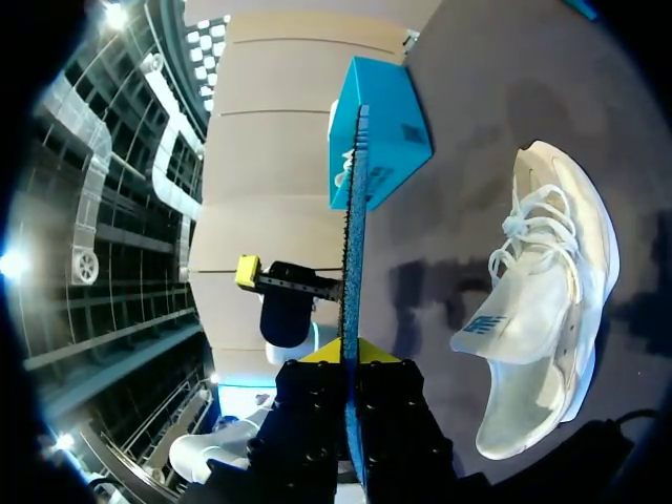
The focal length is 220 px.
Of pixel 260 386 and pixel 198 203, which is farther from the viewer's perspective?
pixel 198 203

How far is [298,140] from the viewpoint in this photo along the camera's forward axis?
168.3 centimetres

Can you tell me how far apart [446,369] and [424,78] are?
1.952ft

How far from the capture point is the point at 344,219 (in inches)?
71.56

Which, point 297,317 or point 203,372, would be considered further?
point 203,372

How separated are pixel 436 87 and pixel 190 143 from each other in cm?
690.8

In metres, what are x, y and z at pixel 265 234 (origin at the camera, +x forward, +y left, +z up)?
(1.602, 0.657, 0.181)

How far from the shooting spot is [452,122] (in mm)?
301

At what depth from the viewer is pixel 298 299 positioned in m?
0.272

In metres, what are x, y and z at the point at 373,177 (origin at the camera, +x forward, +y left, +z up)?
(0.475, -0.051, 0.181)

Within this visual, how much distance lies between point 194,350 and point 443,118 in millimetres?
8114

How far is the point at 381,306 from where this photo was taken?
0.656 meters

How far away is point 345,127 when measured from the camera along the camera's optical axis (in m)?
0.660

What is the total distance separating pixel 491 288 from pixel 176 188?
22.017ft

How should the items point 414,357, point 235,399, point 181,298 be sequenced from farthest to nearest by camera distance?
point 181,298 > point 235,399 > point 414,357

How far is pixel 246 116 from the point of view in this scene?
1.494 m

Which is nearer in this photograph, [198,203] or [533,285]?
[533,285]

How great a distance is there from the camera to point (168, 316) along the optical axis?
4608 millimetres

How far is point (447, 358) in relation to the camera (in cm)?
34.0

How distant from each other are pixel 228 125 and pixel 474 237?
6.776 feet

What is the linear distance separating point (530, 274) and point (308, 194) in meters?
1.860

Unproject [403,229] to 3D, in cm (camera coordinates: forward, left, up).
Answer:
(51.1, -12.5, 6.8)

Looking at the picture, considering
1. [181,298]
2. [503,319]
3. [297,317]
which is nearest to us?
[503,319]
